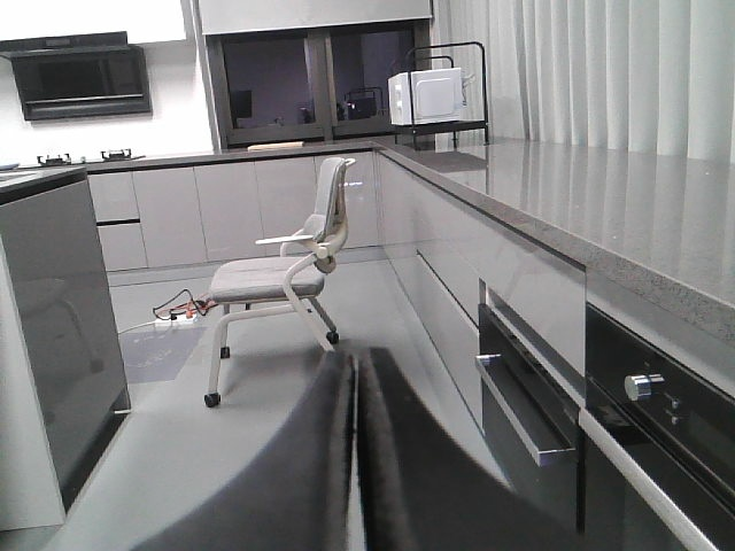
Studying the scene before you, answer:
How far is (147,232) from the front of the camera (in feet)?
12.971

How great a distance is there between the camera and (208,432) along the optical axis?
1.930m

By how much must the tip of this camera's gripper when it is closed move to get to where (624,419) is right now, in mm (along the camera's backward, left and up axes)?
(-648, -362, -200)

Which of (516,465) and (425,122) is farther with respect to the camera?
(425,122)

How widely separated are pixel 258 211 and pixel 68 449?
2451 mm

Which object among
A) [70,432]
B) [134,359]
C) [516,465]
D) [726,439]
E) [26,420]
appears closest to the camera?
[726,439]

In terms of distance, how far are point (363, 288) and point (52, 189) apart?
195.1 centimetres

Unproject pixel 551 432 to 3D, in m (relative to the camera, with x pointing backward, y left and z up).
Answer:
(-1.065, -0.368, -0.342)

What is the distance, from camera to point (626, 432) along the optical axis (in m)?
0.762

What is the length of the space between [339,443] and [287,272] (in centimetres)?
204.1

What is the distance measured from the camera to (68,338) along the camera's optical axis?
170.7cm

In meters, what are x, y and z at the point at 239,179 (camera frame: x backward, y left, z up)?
(-3.880, 0.783, 0.472)

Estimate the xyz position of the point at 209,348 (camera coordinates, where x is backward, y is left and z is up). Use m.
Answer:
(-2.662, 0.676, -0.467)

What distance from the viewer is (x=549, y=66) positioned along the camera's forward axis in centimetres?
226.1

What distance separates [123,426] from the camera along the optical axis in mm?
2027

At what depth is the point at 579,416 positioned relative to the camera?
88.6 cm

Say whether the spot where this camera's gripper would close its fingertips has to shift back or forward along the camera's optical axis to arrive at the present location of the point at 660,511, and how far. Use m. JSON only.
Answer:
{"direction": "forward", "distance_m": 0.538}

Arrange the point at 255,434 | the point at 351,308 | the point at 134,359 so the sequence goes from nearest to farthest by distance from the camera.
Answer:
1. the point at 255,434
2. the point at 134,359
3. the point at 351,308

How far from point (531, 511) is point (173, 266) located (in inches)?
163.81

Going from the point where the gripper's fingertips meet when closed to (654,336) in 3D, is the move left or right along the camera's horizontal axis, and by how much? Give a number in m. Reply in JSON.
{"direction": "right", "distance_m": 0.352}

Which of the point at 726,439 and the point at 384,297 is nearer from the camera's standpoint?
the point at 726,439

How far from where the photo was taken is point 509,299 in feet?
3.986

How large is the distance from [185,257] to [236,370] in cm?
178.9

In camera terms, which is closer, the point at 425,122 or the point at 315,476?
the point at 315,476

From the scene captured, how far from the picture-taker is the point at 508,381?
4.338ft

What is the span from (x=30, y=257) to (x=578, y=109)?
6.070 feet

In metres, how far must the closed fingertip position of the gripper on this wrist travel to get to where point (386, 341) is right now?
2.481
